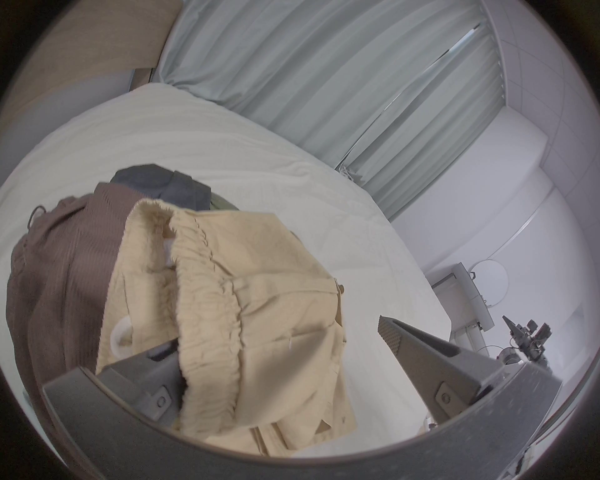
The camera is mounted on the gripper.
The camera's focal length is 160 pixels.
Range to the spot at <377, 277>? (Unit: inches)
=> 18.8
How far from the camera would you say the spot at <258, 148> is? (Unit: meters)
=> 0.562
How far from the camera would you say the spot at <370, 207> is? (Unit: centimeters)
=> 113.9
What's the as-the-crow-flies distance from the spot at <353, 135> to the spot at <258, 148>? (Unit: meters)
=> 0.904
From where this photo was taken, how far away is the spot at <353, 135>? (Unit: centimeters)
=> 108.8
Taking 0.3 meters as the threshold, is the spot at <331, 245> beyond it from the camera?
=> Yes.
